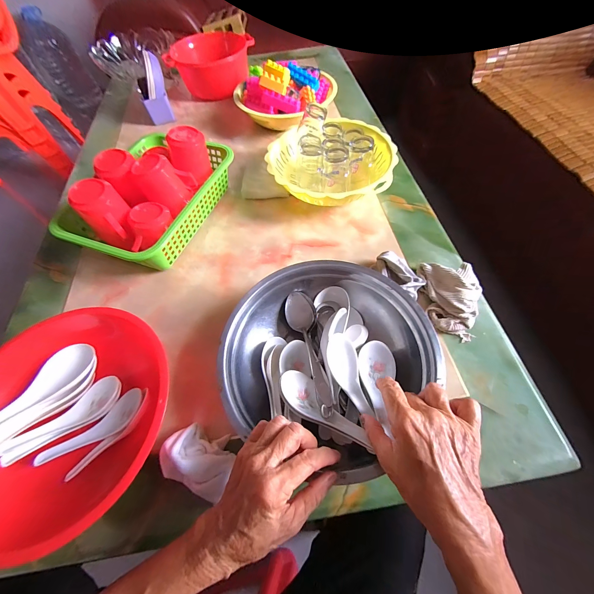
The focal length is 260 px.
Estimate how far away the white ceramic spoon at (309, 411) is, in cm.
30.0
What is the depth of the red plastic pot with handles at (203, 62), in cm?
75.6
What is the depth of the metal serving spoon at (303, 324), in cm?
35.0
